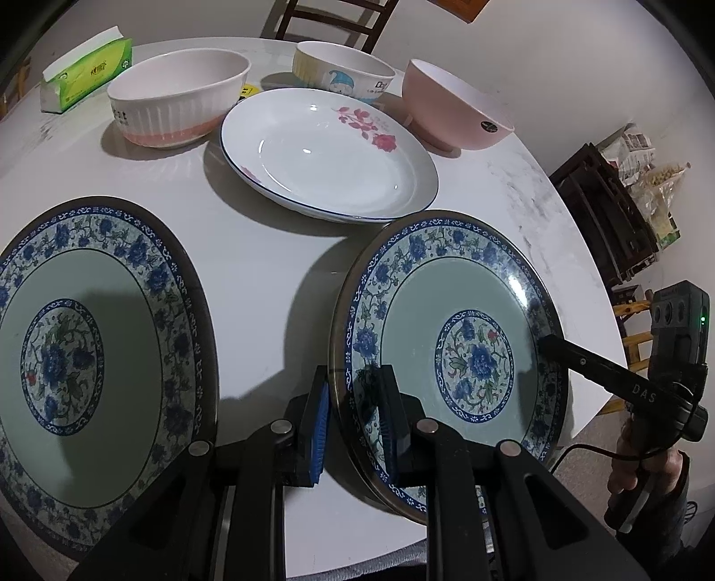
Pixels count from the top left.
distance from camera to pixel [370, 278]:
0.136 m
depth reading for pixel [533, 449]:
0.147 m
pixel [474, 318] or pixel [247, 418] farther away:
pixel [474, 318]
